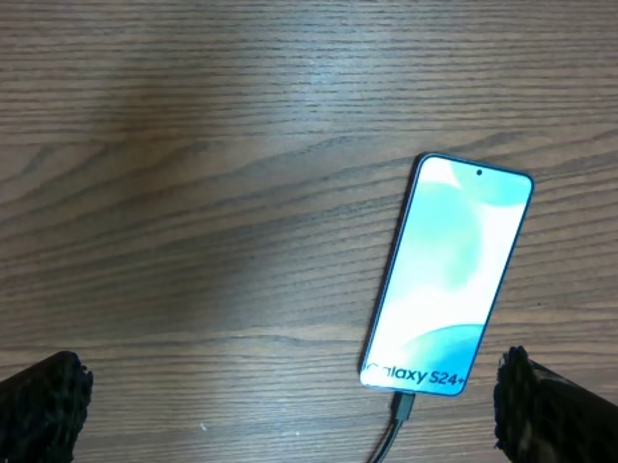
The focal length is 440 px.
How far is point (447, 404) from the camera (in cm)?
31.2
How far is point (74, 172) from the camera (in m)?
0.244
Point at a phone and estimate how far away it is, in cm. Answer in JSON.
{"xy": [470, 196], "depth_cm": 26.1}
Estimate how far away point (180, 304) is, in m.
0.272
